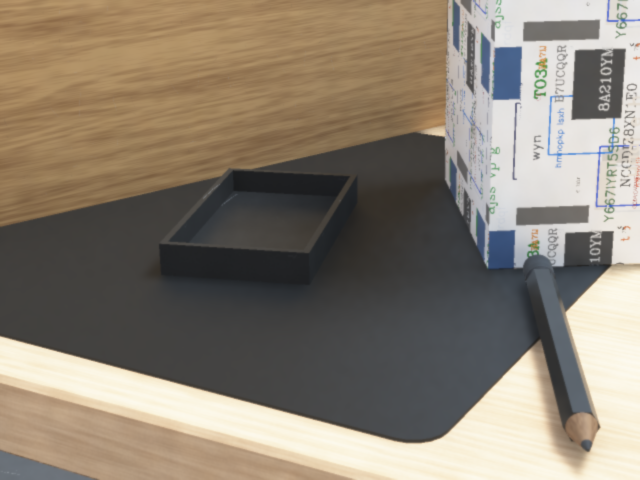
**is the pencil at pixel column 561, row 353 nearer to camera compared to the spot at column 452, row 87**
yep

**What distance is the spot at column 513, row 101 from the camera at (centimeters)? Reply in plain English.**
Close to 45.8 centimetres.

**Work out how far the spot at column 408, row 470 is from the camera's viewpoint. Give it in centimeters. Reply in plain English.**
That's 35.2 centimetres.

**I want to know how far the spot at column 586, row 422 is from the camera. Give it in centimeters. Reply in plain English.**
The spot at column 586, row 422 sits about 35.4 centimetres away.

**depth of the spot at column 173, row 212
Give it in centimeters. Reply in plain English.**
Its depth is about 54.7 centimetres.

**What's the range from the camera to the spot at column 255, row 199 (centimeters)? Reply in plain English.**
55.2 centimetres from the camera.

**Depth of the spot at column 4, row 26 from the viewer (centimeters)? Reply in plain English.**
Somewhere near 51.2 centimetres.

